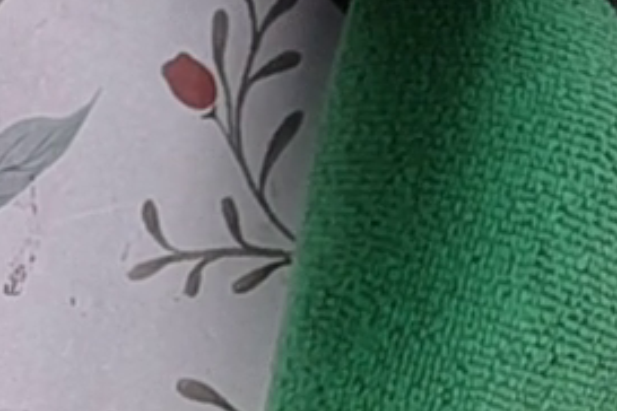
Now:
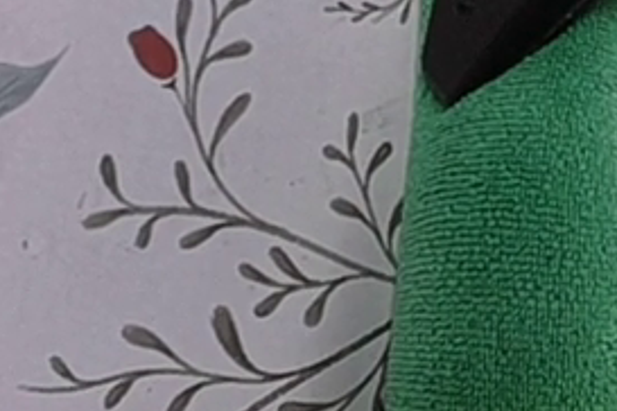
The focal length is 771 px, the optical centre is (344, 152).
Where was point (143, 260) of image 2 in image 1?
[194, 309]
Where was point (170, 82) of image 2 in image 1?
[210, 111]
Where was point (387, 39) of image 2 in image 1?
hidden
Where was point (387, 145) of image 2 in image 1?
hidden
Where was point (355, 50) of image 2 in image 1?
hidden
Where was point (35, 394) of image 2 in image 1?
out of view
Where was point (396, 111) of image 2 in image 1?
hidden
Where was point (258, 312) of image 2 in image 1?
hidden
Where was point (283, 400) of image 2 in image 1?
out of view
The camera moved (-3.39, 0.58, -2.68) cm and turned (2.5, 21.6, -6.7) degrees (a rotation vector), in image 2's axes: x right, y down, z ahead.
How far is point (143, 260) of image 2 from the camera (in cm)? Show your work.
Same point in image 1: (194, 309)
Lens distortion: small
Corrected for the turn = (194, 309) rotated by (-2.5, -21.6, 6.7) degrees = (-177, 334)
Parallax in x = -177 - 143 = -320 px
Pixels from centre = -177 - 344 = -521 px
Depth = (focal length * move right - pixels from centre * move ahead) / parallax = (771 * (-3.39) - (-521) * (-2.68)) / (-320) = (-2613.69 - 1396.28) / (-320) = -4009.97 / (-320) = 12.5 cm
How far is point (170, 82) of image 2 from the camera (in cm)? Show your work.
Same point in image 1: (210, 111)
Lens distortion: small
Corrected for the turn = (210, 111) rotated by (-2.5, -21.6, 6.7) degrees = (-121, 105)
Parallax in x = -121 - 170 = -291 px
Pixels from centre = -121 - 344 = -465 px
Depth = (focal length * move right - pixels from centre * move ahead) / parallax = (771 * (-3.39) - (-465) * (-2.68)) / (-291) = (-2613.69 - 1246.2) / (-291) = -3859.89 / (-291) = 13.3 cm
